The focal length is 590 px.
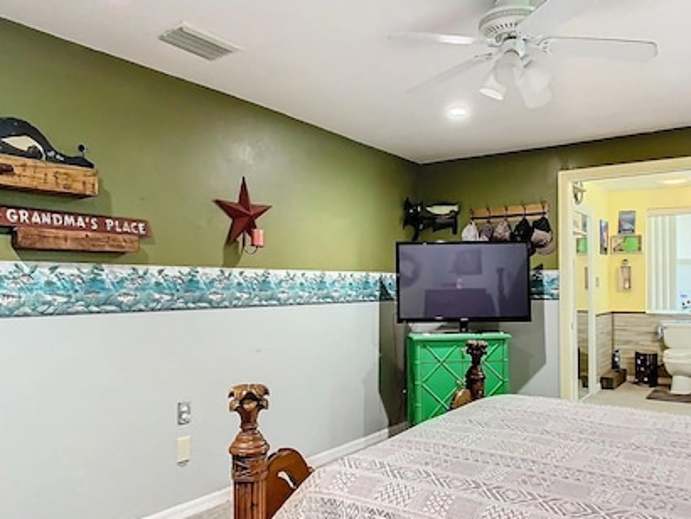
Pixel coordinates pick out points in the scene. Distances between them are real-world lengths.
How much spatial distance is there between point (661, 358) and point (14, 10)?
673 centimetres

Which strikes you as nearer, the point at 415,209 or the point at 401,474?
the point at 401,474

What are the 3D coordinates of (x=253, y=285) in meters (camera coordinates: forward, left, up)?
(3.76, 0.56, -0.17)

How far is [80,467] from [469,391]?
187 cm

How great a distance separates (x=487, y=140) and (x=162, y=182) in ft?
8.28

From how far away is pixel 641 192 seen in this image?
687cm

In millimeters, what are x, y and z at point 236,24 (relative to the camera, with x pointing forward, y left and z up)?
(2680, 465, 1028)

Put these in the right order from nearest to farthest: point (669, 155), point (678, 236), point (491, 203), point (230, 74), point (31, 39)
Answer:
point (31, 39)
point (230, 74)
point (669, 155)
point (491, 203)
point (678, 236)

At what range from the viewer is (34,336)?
2.74 m

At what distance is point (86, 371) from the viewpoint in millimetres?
2907

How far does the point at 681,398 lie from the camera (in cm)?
572

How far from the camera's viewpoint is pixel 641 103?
3.56 meters

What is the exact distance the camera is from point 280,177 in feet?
13.1

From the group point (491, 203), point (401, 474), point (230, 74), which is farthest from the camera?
point (491, 203)

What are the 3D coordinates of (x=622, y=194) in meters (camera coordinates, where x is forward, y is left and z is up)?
(7.01, -3.42, 0.80)

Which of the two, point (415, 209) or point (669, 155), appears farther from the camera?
point (415, 209)

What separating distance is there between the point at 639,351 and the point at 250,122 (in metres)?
5.36

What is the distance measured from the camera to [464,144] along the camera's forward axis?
472 centimetres

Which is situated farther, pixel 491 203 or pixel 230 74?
pixel 491 203

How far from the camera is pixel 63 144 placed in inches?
113

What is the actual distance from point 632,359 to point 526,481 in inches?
233

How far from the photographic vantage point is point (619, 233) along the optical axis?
7.03 meters

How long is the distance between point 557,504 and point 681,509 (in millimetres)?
306
